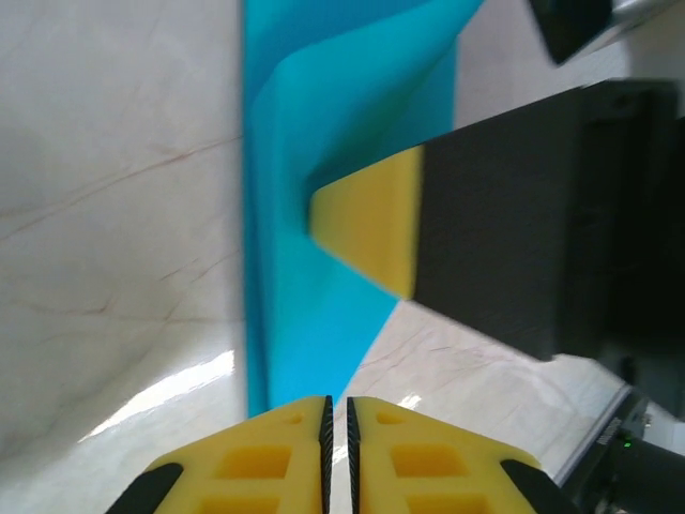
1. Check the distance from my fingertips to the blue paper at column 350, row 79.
9.8 centimetres.
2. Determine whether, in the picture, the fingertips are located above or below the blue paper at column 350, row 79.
Below.
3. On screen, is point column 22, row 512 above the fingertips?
No.
